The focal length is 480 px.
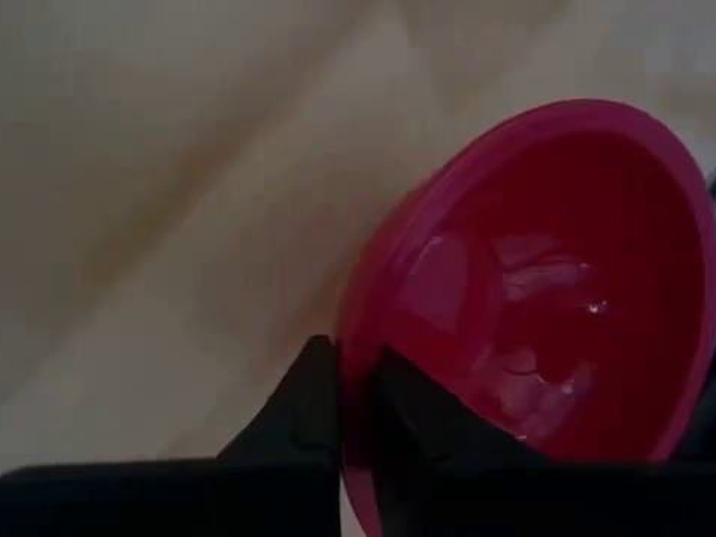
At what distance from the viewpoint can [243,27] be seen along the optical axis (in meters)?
0.12

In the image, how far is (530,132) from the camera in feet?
0.33

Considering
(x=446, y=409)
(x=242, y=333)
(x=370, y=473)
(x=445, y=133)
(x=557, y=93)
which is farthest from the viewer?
(x=557, y=93)

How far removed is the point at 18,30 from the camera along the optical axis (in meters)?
0.10

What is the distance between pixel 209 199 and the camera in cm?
13.0

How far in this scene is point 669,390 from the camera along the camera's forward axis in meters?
0.14

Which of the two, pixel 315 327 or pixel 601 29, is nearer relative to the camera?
pixel 315 327

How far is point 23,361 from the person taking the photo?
11.3 cm

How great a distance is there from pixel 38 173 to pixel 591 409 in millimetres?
160

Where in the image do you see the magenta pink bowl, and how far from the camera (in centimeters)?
(551, 284), 14.4 centimeters

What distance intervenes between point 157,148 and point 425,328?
0.275 feet

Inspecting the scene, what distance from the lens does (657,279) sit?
142 mm

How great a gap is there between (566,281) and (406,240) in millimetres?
76

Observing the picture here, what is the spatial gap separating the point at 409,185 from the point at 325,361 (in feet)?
0.32

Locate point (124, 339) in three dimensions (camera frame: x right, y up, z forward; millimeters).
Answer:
(-64, -19, 127)

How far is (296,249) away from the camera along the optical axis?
0.496ft

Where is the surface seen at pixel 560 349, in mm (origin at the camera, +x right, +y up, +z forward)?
(59, -24, 146)

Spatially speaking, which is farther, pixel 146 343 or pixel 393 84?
pixel 393 84
